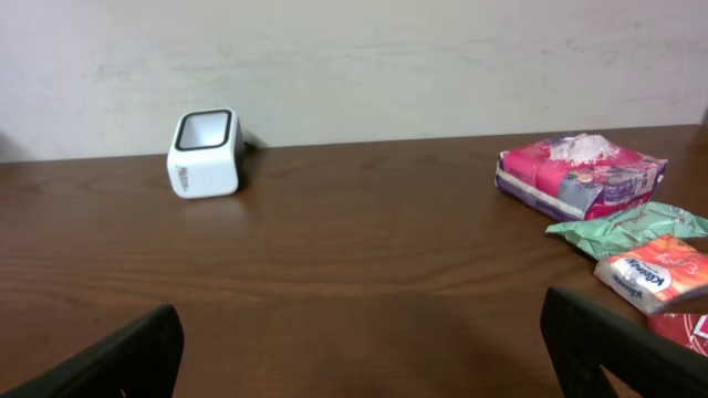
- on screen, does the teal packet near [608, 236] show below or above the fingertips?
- above
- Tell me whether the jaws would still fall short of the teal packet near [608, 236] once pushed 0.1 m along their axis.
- yes
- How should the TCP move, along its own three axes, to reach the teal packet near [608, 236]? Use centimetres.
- right 23.2 cm, down 9.4 cm and forward 20.7 cm
